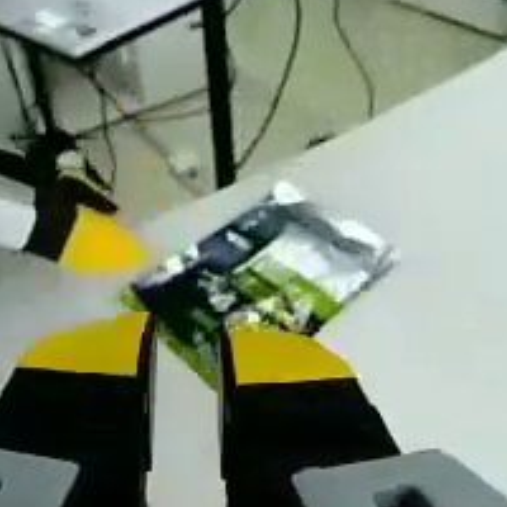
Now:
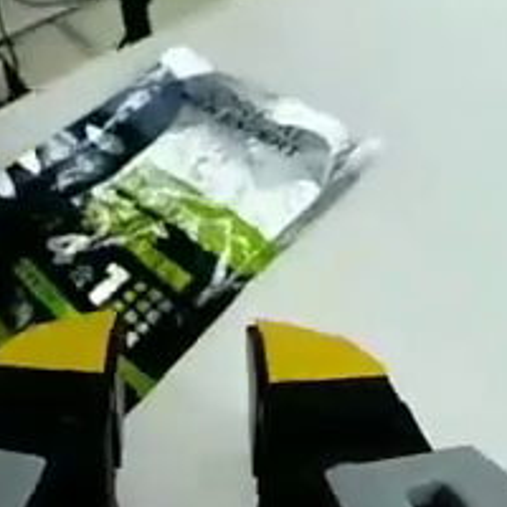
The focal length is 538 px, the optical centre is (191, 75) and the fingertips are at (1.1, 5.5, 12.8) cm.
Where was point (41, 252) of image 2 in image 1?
[205, 306]
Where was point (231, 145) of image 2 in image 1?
[316, 247]
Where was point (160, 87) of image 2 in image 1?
[273, 209]
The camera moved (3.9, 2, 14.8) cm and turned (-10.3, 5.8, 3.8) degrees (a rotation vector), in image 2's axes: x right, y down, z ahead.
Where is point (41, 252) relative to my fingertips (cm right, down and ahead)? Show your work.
Match in image 1: (205, 306)
Lens distortion: too large to triangulate
Depth by eye: about 18.4 cm
Right of the camera: about -5.5 cm
Down from the camera: about 6.5 cm
Offset = (right, down, depth) - fingertips = (-5.5, 6.5, 18.4) - (1.1, 5.5, 12.8) = (-6.6, 1.0, 5.6) cm
Between the fingers? no
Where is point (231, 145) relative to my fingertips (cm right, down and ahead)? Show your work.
Match in image 1: (316, 247)
Lens distortion: too large to triangulate
Depth by eye: about 22.0 cm
Right of the camera = (x - centre x) * depth / focal length = (231 - 191) * 22.0 / 538 = 1.6 cm
Down from the camera = (y - centre y) * depth / focal length = (145 - 75) * 22.0 / 538 = 2.9 cm
Offset = (right, down, depth) - fingertips = (1.6, 2.9, 22.0) - (1.1, 5.5, 12.8) = (0.5, -2.6, 9.2) cm
Between the fingers? no
